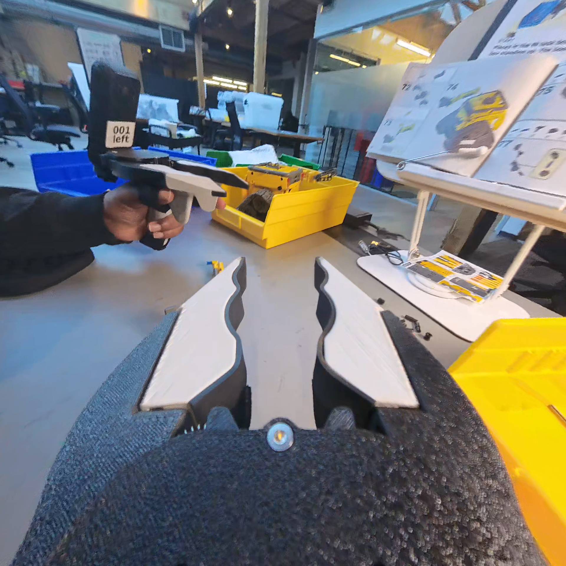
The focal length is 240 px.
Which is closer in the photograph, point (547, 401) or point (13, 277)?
point (547, 401)

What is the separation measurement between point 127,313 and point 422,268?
45.5cm

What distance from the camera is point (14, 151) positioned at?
11.370 ft

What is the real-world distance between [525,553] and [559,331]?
211mm

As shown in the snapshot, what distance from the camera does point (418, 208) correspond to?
38.3cm

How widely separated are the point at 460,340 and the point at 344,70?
20.076ft

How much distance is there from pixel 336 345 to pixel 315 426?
14.8 centimetres

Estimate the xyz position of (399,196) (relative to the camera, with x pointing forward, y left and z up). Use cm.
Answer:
(432.6, -211.3, 157.6)

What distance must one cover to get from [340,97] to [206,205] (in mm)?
5944

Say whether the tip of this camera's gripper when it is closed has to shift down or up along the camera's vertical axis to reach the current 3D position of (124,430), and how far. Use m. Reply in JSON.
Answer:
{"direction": "down", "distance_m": 0.049}

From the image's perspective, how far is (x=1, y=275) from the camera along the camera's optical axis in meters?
0.27

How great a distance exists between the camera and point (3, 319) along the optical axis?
24.6 centimetres

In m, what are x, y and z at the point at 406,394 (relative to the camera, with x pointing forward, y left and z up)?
(0.064, -0.033, -0.030)

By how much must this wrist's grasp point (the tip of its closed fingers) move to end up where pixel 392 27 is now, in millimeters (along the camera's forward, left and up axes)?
(3702, -1773, 4132)

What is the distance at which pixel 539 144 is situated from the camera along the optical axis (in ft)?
0.80

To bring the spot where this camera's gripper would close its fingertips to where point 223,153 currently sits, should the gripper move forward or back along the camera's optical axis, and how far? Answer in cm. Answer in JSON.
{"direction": "forward", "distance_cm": 58.1}

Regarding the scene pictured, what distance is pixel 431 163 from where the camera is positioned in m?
0.32

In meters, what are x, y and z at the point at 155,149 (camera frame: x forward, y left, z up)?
(0.824, 0.443, 0.465)

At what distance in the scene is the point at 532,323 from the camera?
0.545 ft

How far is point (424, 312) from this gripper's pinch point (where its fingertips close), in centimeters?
27.5

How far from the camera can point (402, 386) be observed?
6.6 cm

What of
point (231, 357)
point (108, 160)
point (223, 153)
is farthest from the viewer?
point (223, 153)

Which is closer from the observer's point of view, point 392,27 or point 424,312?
point 424,312

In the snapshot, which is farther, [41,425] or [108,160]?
[108,160]

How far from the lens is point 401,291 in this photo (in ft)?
1.20

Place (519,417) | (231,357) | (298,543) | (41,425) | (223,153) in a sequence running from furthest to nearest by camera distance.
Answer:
(223,153)
(519,417)
(41,425)
(231,357)
(298,543)

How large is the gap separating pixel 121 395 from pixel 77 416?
0.577 feet
